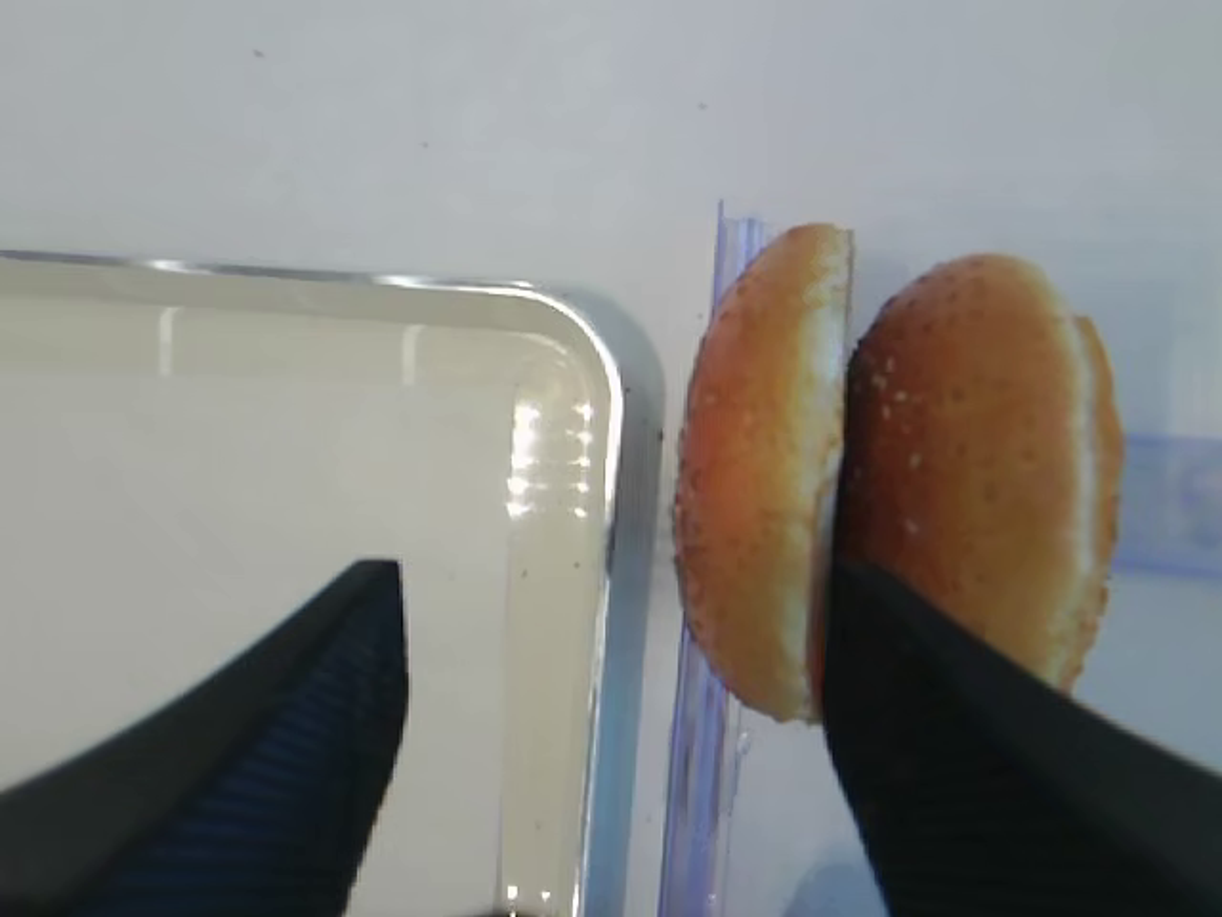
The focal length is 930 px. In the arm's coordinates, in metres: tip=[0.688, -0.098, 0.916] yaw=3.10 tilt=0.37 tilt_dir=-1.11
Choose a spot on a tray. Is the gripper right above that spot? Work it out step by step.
Tray: pixel (231, 434)
Spot straight below the gripper: (655, 559)
Offset right in the picture ~ -0.133 m
Offset up in the picture ~ 0.014 m
Picture right, in the arm's axes = (cos(yaw), sin(yaw)) = (cos(3.10), sin(3.10)) = (-0.999, 0.042)
Picture up, in the arm's axes = (-sin(yaw), cos(yaw)) = (-0.042, -0.999)
Move = offset right * picture right + offset up * picture up = -0.133 * (-0.999, 0.042) + 0.014 * (-0.042, -0.999) = (0.132, -0.020) m
Goal = tip + move = (0.688, -0.098) + (0.132, -0.020) = (0.820, -0.118) m
Length of the move = sqrt(0.132**2 + (-0.020)**2) = 0.134 m
Lined up (within 0.02 m)? 0.134 >= 0.02, so no
